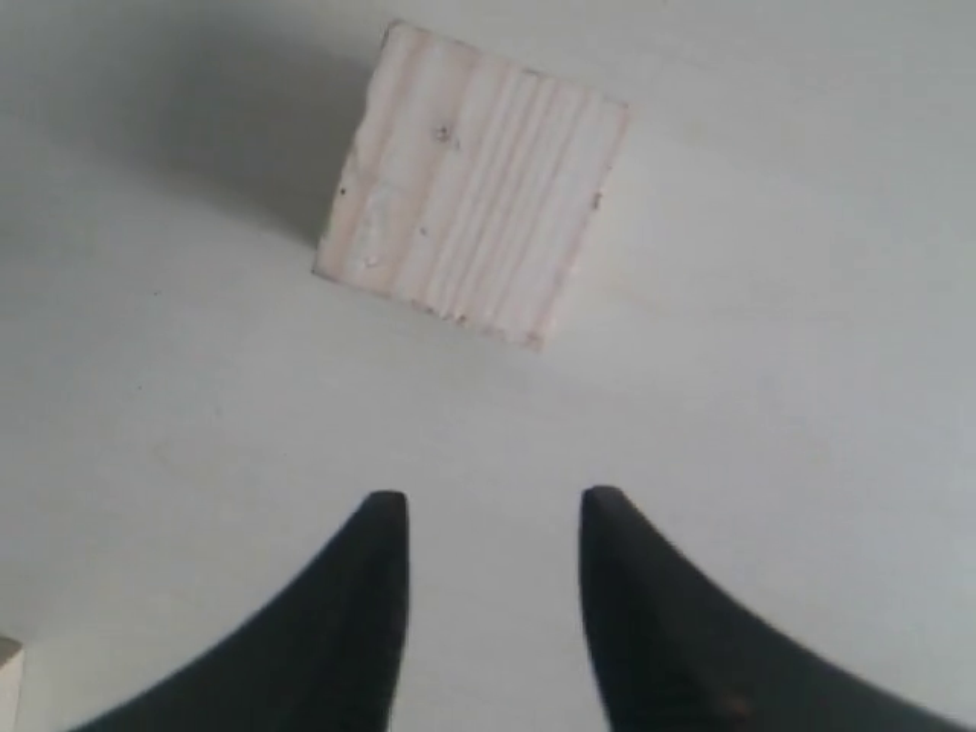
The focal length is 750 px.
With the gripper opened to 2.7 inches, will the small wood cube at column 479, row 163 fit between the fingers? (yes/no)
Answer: Yes
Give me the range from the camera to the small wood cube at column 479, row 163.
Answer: 0.141 meters
